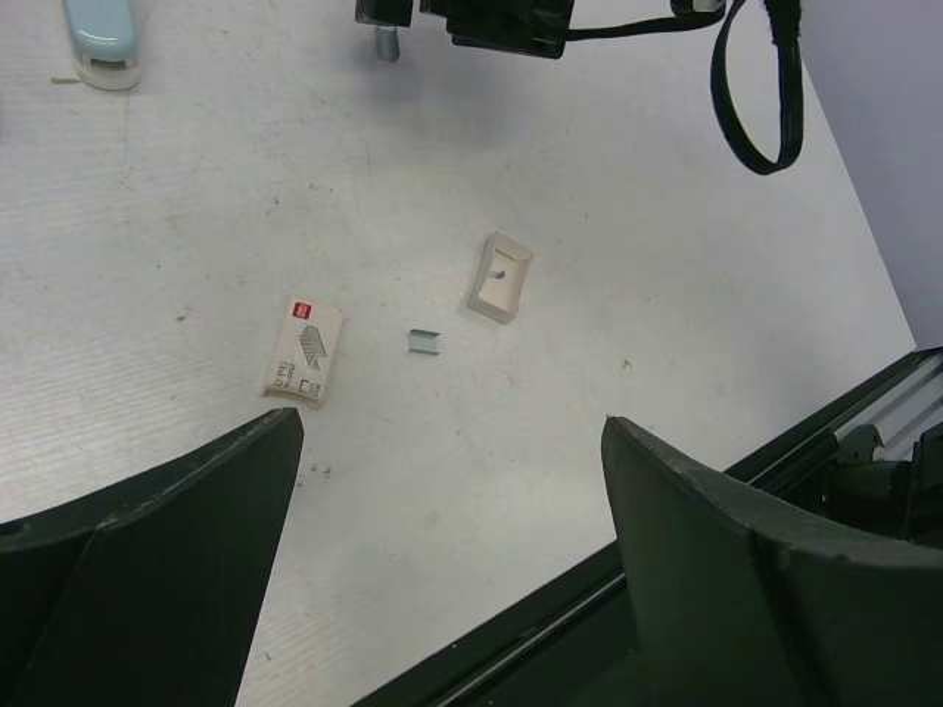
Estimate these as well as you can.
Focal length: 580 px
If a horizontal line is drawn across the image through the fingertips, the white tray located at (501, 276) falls above it.
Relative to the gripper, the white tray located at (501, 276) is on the right.
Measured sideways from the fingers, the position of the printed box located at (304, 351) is 8.1 cm left.
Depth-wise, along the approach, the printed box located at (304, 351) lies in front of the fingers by 11.0 cm.
